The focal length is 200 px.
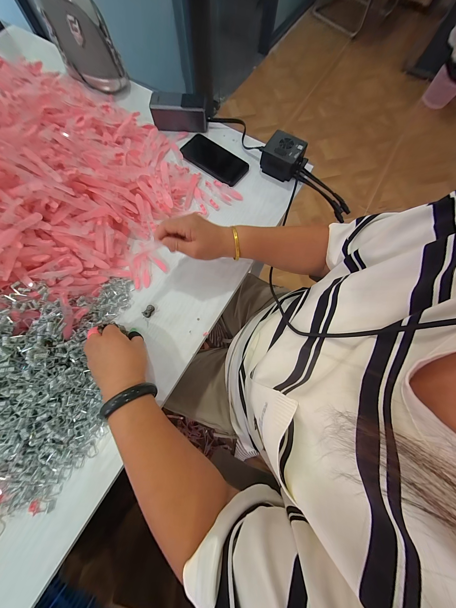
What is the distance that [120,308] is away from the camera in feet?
1.22

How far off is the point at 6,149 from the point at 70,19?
37.5 centimetres

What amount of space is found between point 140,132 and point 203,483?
0.69 meters

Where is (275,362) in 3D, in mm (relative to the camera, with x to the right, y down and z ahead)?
(67, 81, 279)

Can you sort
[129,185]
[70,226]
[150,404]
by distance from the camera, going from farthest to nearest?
[129,185] → [70,226] → [150,404]

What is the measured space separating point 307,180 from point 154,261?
38.8cm

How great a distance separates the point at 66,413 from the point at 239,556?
297 millimetres

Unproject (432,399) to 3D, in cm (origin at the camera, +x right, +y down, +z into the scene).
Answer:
(16.1, 7.5, 15.7)

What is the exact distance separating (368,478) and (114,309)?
0.40m

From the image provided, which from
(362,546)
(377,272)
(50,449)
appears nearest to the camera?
(362,546)

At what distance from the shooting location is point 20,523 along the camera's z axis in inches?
11.37

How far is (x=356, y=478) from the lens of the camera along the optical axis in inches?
5.94

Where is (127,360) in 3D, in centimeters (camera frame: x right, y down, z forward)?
(-13.7, 7.7, 27.4)

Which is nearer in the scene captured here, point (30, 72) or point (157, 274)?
point (157, 274)

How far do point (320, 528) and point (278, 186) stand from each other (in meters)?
0.54

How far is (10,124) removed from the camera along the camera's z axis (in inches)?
13.30

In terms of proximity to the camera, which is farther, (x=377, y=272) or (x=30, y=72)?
(x=30, y=72)

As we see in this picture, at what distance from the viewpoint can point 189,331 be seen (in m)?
0.36

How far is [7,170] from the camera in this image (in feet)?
0.99

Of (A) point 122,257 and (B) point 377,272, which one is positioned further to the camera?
(A) point 122,257

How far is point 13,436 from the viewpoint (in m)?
0.28

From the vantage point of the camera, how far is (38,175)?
33.5 cm

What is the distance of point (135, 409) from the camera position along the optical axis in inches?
9.71
